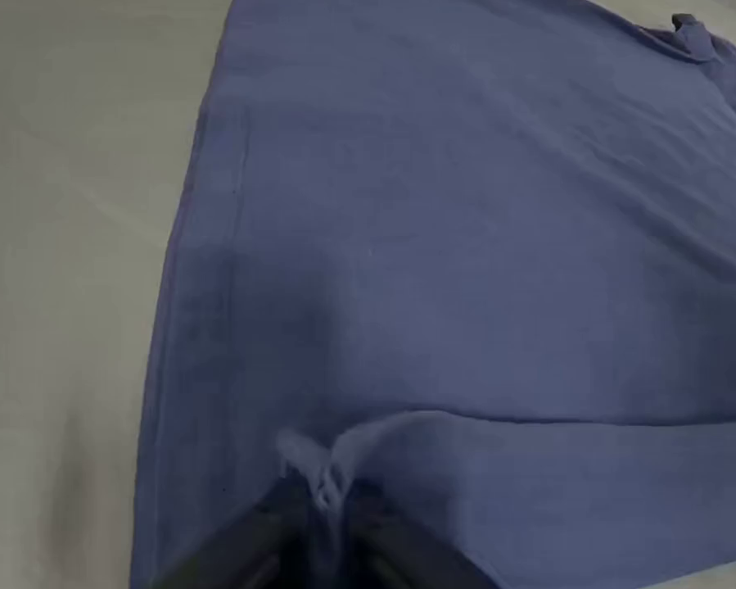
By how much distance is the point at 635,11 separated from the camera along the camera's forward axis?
43.7cm

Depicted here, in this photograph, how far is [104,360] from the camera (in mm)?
139

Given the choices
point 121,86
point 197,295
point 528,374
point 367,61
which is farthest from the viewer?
point 367,61

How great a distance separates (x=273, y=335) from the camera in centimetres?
15.9

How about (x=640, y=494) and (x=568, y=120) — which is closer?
(x=640, y=494)

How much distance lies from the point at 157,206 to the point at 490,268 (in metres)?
0.142

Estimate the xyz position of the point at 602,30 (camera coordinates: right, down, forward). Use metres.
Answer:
(0.206, -0.224, 0.327)

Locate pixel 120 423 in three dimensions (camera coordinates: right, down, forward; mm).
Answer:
(-78, 42, 131)

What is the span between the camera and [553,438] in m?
0.171

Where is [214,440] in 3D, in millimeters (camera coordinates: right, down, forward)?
(-48, 46, 137)

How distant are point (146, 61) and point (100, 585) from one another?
0.837ft

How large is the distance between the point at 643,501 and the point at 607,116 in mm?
227

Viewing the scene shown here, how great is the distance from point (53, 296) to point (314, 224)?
0.105m

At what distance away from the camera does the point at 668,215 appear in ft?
0.769

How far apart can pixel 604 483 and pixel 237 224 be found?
18.3 cm

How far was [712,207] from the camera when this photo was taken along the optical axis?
0.811 feet

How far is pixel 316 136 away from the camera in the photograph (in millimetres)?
208

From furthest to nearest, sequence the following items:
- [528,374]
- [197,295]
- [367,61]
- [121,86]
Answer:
[367,61] > [121,86] > [528,374] > [197,295]

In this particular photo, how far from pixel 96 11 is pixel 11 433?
295 millimetres

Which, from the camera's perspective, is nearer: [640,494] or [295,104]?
[640,494]

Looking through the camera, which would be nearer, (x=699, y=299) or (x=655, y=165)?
(x=699, y=299)

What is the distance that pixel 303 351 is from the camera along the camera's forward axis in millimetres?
159

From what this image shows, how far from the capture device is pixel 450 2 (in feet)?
0.986
